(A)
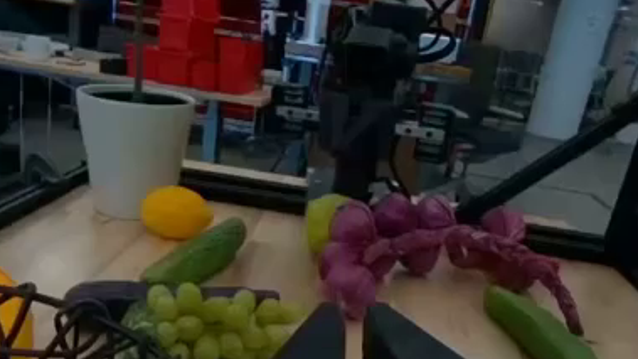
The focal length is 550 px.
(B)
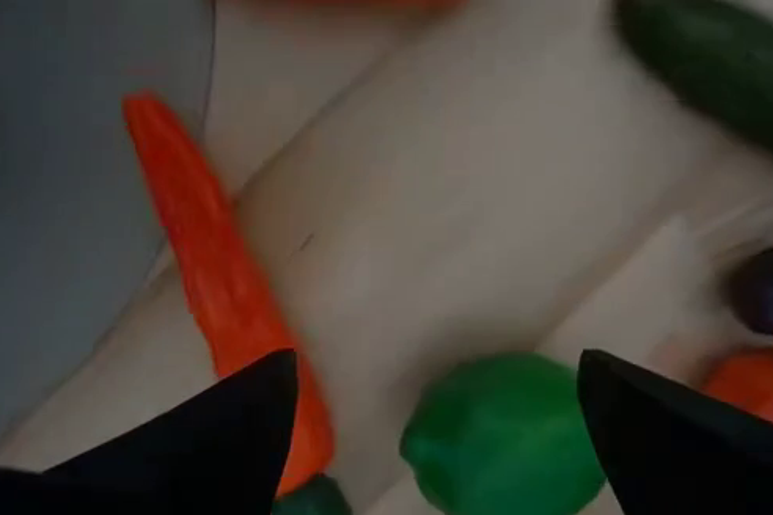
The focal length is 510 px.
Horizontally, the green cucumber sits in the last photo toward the right.
